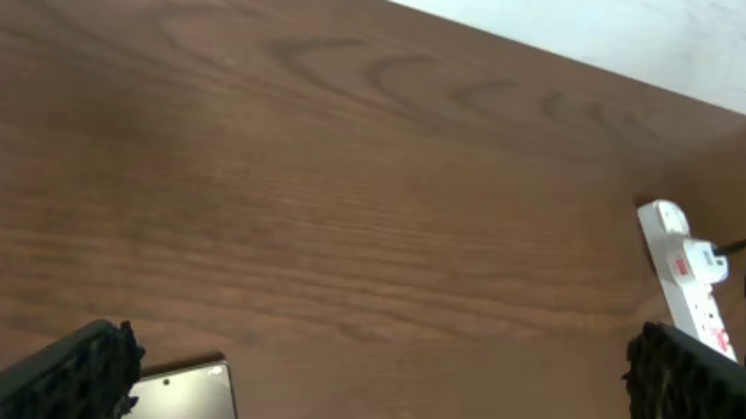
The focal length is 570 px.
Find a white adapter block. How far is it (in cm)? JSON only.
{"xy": [689, 266], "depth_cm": 59.8}
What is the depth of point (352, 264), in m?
0.445
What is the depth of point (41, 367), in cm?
7.4
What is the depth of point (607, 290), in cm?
58.9
